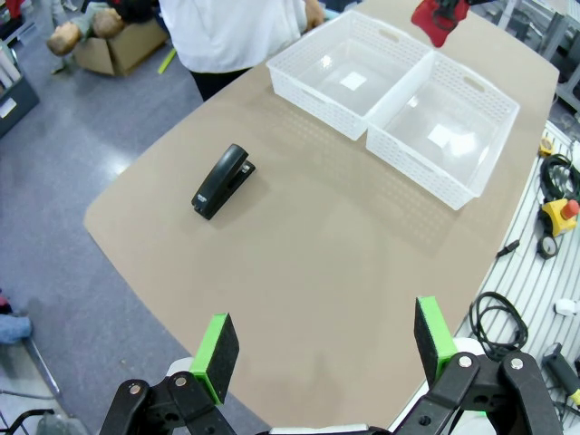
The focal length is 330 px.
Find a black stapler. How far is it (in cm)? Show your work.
Position in the image: (232, 169)
Endpoints: (197, 210), (246, 152)
Apparent size = sqrt((246 - 197)**2 + (210 - 152)**2) = 76 px
Real size ~ 11.5 cm
Depth = focal length * real size / apparent size = 330 * 11.5 / 76 = 49.9 cm
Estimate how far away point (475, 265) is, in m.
0.472
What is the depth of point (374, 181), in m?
0.534
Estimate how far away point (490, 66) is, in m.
0.680
